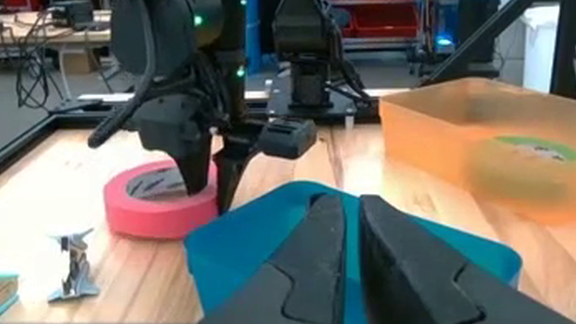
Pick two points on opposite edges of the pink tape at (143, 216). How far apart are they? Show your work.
Real size: about 9.9 cm
Opposite edges: (105, 199), (214, 199)
Apparent size = 214 - 105 = 109 px
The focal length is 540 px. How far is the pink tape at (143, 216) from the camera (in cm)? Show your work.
Distance = focal length * real size / apparent size = 540 * 9.9 / 109 = 49.0 cm
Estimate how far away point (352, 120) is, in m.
0.77
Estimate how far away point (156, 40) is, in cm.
36.6
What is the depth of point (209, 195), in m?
0.49
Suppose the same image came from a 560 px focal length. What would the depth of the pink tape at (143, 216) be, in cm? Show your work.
Distance = focal length * real size / apparent size = 560 * 9.9 / 109 = 50.9 cm
